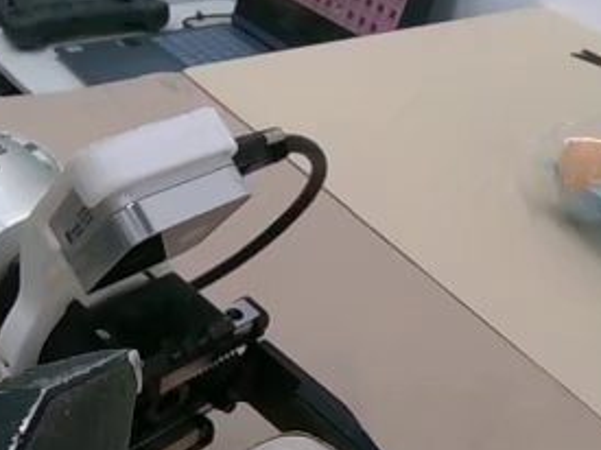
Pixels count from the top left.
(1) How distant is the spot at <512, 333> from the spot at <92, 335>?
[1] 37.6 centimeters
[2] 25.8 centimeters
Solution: 2
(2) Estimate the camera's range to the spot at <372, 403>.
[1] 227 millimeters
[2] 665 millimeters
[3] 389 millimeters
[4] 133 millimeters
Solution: 3
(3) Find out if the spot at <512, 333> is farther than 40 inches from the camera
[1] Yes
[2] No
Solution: 2
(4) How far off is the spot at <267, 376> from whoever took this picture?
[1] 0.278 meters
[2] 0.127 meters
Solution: 1
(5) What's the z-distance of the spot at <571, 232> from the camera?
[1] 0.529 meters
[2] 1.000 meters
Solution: 1
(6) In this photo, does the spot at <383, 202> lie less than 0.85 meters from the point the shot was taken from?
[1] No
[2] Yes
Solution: 2
